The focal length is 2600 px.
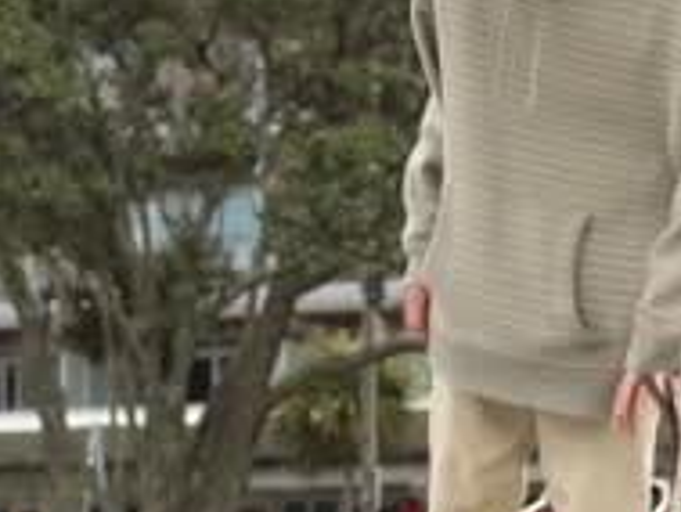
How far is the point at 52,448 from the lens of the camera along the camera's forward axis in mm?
27037

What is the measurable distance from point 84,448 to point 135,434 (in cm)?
1906

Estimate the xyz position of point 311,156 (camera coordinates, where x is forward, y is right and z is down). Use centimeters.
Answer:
(2358, -26, -89)

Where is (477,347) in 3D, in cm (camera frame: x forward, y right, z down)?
(427, 22, 15)

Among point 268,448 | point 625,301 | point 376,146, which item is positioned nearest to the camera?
point 625,301

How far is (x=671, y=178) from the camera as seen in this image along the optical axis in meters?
4.26

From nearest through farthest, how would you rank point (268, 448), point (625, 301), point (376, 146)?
point (625, 301) < point (376, 146) < point (268, 448)

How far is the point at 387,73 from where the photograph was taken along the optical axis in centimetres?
2409

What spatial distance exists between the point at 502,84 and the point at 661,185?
313mm

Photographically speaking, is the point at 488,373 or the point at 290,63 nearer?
the point at 488,373

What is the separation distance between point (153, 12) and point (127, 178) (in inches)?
64.2

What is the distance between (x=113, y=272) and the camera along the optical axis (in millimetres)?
26270

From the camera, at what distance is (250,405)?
2662 centimetres

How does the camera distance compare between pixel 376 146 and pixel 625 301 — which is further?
pixel 376 146

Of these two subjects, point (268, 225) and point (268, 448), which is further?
point (268, 448)

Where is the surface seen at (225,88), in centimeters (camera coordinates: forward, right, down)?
(2547, -111, -162)

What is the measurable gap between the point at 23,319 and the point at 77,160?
2.53 meters

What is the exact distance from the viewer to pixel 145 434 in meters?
26.4

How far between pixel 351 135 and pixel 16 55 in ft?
11.0

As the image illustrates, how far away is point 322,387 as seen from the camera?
38271 mm

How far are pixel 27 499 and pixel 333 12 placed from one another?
2647cm

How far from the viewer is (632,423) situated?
13.5 ft

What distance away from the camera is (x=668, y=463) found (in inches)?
166
